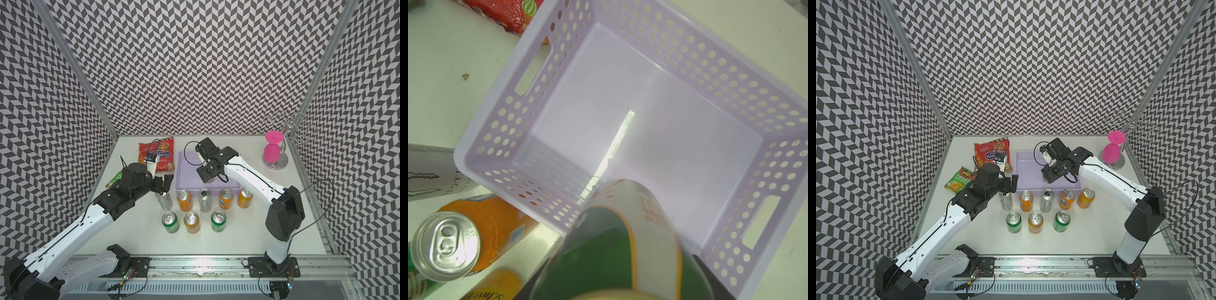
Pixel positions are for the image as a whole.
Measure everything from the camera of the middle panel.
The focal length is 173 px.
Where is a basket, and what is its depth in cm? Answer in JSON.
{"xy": [699, 67], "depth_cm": 22.4}
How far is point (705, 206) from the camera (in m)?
0.27
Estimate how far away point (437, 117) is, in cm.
24.6
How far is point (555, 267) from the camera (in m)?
0.05
